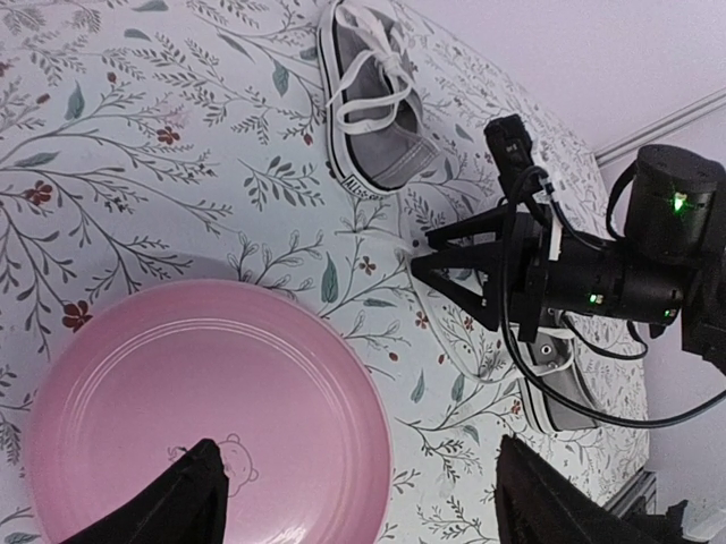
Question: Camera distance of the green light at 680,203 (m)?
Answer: 0.167m

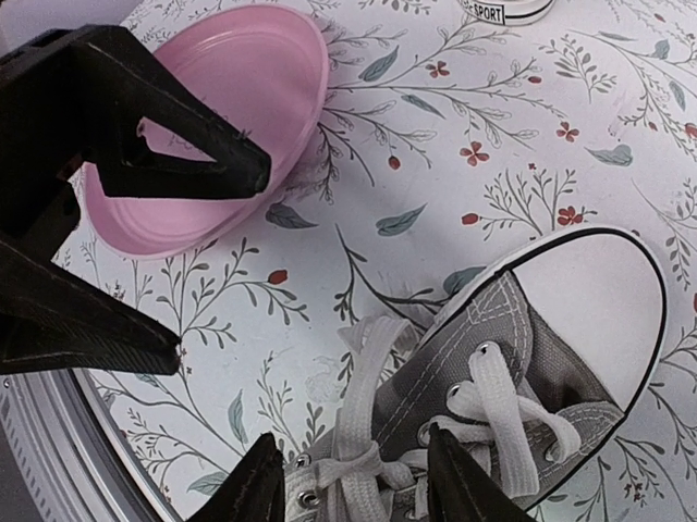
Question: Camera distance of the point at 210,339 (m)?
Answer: 0.191m

